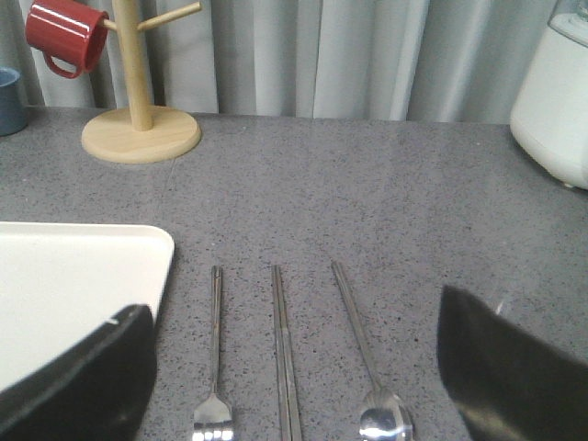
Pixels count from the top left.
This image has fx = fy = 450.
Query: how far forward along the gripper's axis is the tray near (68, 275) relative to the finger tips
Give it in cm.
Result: Estimated 24.9 centimetres.
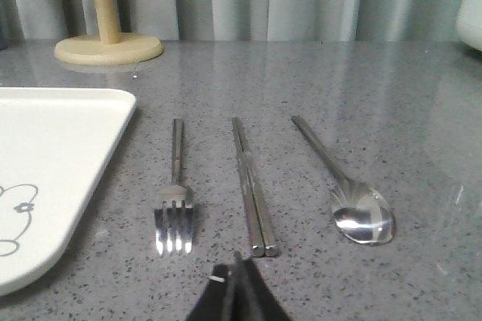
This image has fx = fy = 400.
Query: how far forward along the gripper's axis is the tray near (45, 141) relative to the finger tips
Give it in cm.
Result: Estimated 21.8 centimetres.
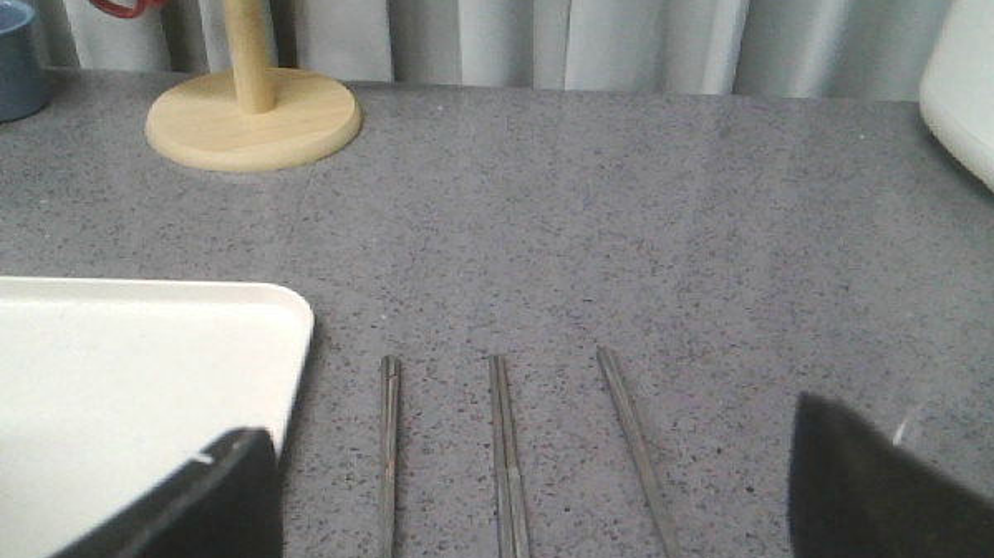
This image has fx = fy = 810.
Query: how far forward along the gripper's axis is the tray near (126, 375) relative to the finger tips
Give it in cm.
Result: Estimated 24.8 centimetres.
